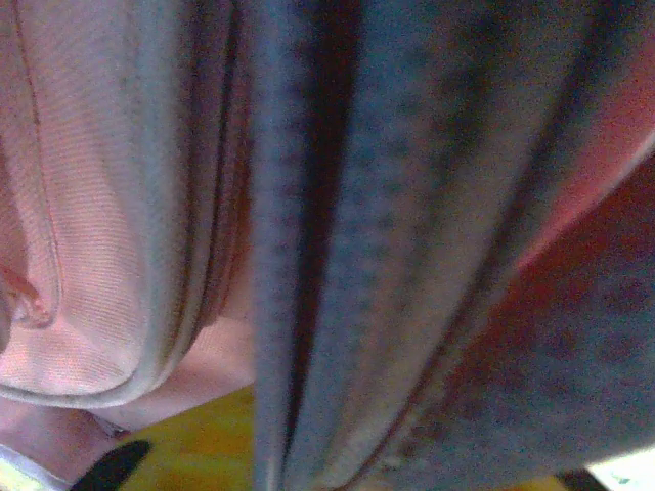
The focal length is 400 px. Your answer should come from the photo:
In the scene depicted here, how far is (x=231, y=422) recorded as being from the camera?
0.235ft

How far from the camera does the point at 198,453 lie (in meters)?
0.062

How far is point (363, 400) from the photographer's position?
6.1 centimetres

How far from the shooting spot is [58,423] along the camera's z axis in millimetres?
196

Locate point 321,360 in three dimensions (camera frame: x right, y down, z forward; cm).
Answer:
(-0.1, 1.6, 5.9)

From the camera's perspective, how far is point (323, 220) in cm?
5.5

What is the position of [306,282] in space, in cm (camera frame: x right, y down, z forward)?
(-0.3, 0.5, 5.7)

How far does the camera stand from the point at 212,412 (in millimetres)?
73

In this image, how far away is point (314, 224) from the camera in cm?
5.5

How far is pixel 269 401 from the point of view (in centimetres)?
6.2

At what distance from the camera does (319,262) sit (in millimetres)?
56
